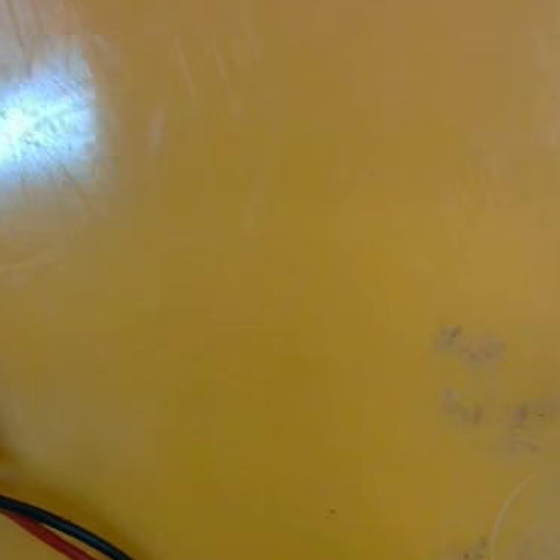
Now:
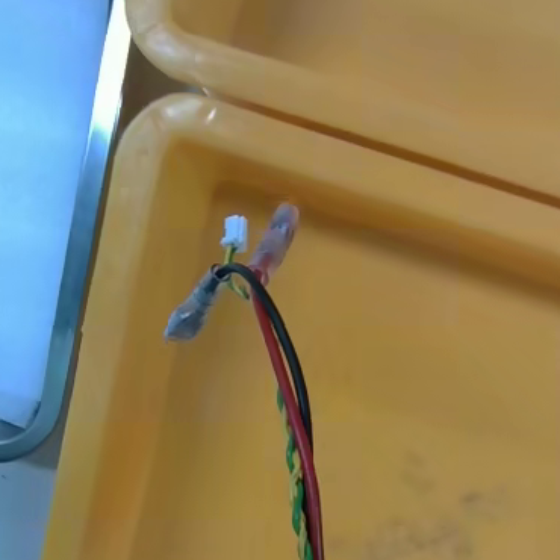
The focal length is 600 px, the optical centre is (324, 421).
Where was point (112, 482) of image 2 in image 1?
out of view
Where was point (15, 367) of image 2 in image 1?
out of view
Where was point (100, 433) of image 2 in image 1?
out of view
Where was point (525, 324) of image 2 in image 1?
out of view
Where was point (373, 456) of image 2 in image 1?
[332, 381]
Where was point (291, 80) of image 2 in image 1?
out of view
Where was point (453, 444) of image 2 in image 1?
out of view
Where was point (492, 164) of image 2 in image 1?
out of view
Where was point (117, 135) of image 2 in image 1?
out of view
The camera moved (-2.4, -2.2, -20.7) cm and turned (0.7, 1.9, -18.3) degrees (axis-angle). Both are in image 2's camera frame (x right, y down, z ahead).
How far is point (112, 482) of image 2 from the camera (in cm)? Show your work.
In image 1: out of view, so can't triangulate
Estimated depth ≈ 26.5 cm
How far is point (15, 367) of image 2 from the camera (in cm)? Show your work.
In image 1: out of view, so can't triangulate
Estimated depth ≈ 29.2 cm
